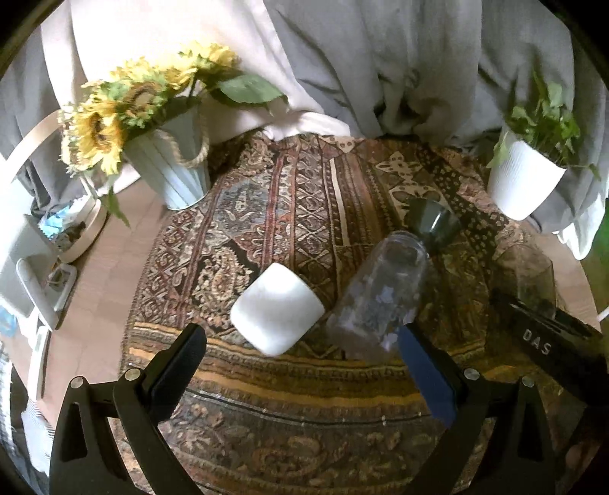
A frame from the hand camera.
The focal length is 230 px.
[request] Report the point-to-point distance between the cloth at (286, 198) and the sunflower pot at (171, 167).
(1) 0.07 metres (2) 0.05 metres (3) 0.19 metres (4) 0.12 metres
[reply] (3) 0.19 metres
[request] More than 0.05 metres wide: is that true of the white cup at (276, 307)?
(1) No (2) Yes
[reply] (2) Yes
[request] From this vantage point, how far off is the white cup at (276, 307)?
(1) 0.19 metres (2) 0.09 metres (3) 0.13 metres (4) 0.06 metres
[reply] (1) 0.19 metres
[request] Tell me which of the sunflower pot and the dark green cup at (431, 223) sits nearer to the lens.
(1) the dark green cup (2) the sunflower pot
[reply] (1) the dark green cup
